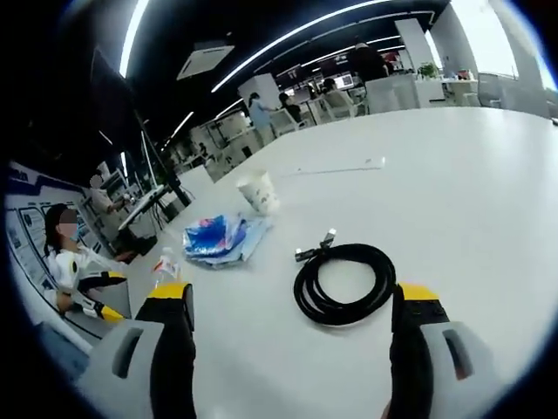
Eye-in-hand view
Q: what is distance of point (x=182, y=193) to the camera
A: I'd say 81.3 cm.
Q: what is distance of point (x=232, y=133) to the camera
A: I'd say 497.9 cm.
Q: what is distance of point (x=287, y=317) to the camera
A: I'd say 17.5 cm.
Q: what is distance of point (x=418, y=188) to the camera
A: I'd say 24.8 cm.
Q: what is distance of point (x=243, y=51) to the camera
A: I'd say 295.2 cm.
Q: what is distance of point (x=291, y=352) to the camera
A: I'd say 13.7 cm.
